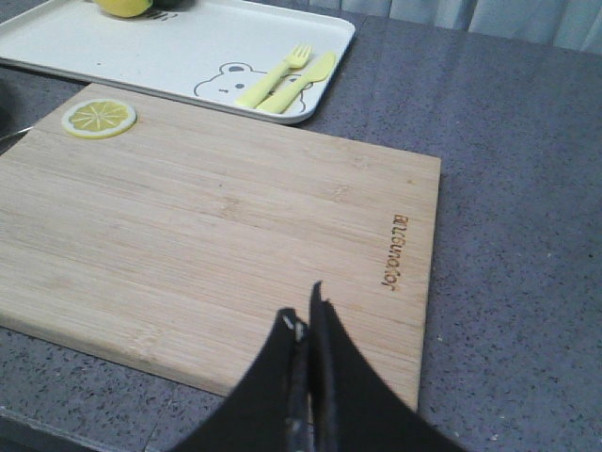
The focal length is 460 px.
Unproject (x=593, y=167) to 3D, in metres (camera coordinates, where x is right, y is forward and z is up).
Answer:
(0.273, 0.432, 0.044)

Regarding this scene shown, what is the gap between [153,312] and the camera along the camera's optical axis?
261 mm

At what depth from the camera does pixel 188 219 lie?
315 mm

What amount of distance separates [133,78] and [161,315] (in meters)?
0.31

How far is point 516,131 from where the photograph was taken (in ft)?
1.54

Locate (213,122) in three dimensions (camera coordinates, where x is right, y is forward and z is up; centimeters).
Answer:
(-7.3, 40.4, 8.0)

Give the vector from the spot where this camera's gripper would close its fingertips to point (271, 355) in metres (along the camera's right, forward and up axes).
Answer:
(-0.008, -0.028, 0.005)

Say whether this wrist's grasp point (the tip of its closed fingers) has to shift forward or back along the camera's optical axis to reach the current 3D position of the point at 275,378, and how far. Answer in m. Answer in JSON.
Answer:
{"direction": "back", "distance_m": 0.036}

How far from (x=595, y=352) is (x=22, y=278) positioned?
1.127 feet

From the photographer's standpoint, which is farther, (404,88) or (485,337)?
(404,88)

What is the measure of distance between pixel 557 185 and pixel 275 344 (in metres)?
0.39

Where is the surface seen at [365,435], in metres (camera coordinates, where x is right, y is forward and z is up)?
(0.009, 0.064, -0.030)

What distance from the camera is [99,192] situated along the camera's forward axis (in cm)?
32.9

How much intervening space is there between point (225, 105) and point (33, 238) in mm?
203

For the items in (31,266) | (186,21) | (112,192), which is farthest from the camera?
(186,21)

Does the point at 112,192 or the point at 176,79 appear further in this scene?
the point at 176,79

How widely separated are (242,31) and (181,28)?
0.08 m

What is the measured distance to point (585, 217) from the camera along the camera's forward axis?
376 millimetres

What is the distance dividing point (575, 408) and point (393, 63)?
1.404 feet

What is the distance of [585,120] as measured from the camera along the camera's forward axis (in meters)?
0.50

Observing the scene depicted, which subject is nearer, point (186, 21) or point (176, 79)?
point (176, 79)

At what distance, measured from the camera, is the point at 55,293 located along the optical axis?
0.27 metres

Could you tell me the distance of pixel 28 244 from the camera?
0.29 m

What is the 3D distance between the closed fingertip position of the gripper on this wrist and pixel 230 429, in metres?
0.05

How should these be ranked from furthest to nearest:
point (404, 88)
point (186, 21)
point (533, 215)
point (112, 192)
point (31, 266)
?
point (186, 21) → point (404, 88) → point (533, 215) → point (112, 192) → point (31, 266)

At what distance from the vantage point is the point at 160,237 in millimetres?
301

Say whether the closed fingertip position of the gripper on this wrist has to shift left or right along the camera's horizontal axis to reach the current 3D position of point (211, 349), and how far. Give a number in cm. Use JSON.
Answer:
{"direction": "left", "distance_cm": 4.9}
